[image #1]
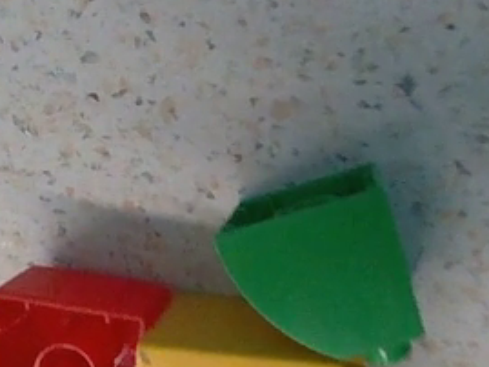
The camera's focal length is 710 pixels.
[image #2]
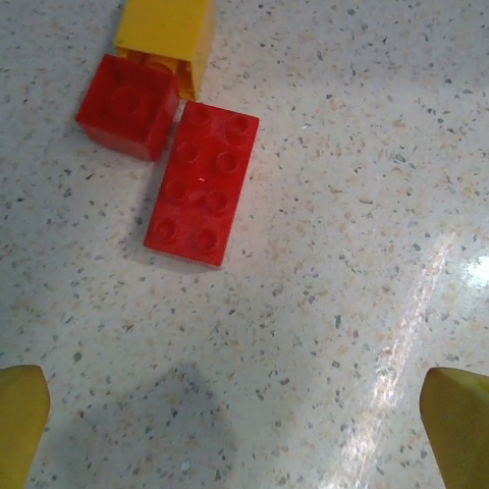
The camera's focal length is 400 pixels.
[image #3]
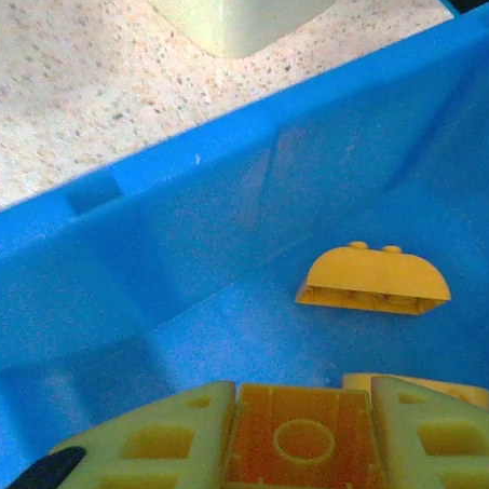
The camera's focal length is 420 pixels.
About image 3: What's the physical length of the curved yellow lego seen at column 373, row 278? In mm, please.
63
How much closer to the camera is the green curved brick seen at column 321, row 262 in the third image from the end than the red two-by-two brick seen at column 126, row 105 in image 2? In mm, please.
34
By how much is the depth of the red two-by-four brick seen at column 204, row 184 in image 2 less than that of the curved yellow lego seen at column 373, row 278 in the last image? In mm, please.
27
